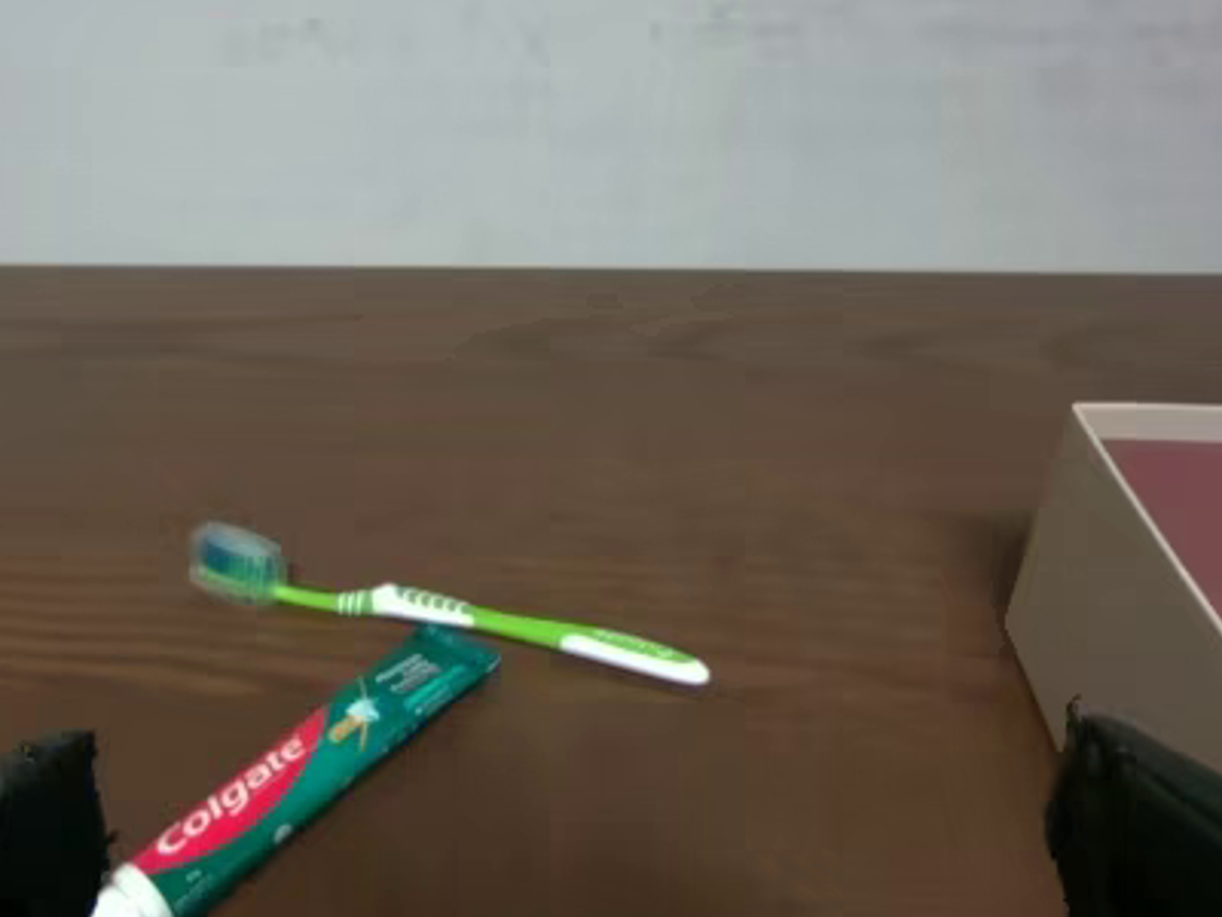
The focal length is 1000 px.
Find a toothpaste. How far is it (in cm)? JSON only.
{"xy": [307, 768], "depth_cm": 27.9}
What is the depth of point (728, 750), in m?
0.31
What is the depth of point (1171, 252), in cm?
60.1
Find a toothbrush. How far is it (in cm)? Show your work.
Pixel: (459, 609)
Edges: (195, 553), (707, 681)
Size in the image = sqrt((707 - 195)**2 + (681 - 553)**2) = 528 px
True size ~ 18.8 cm
Distance from the camera = focal length * true size / size in the image = 1000 * 18.8 / 528 = 35.6 cm
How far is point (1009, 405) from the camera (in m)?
0.48
